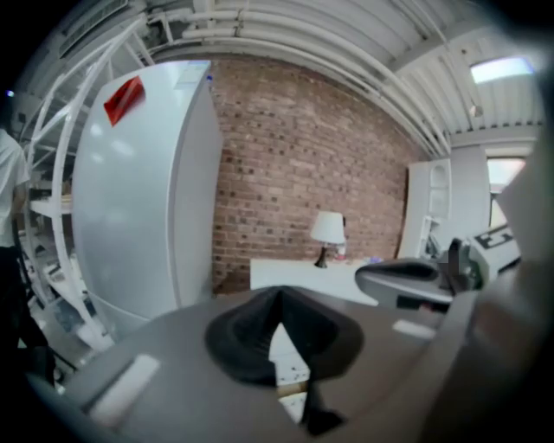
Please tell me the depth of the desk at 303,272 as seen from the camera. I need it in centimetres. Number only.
71.6
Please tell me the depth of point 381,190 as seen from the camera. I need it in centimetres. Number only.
114.6
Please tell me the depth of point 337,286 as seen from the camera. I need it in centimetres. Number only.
58.3
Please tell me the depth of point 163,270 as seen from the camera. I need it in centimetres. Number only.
26.8
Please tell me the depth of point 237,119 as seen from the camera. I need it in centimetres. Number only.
76.8
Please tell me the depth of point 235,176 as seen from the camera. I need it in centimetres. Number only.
82.6
